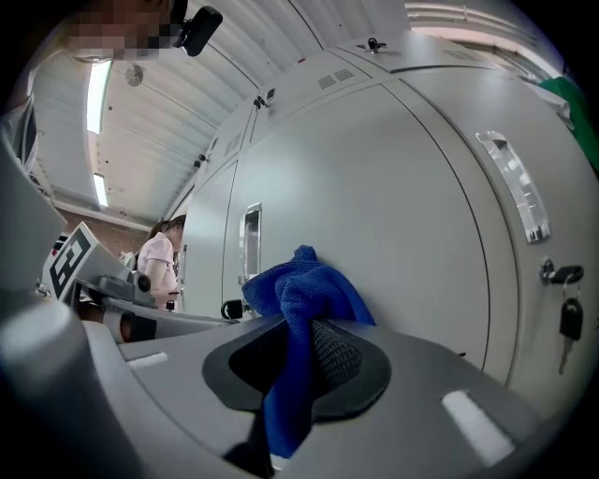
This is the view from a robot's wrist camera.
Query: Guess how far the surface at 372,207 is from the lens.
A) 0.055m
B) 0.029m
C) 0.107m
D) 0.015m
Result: C
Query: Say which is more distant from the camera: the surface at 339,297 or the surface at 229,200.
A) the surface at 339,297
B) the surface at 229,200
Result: B
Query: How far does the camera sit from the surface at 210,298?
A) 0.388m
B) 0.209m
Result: B
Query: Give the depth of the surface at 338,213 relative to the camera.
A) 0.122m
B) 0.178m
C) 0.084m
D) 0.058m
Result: A
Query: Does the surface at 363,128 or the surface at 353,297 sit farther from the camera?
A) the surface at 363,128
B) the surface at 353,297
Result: A
